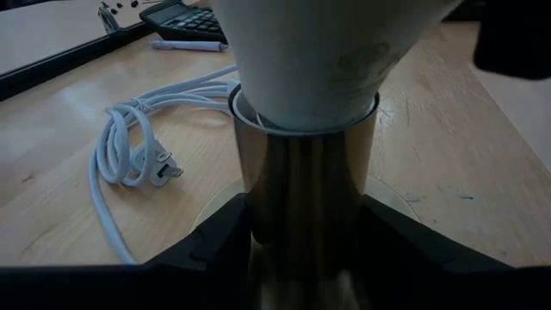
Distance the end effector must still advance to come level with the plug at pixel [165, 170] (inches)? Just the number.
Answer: 2.1
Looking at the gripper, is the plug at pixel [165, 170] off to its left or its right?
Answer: left
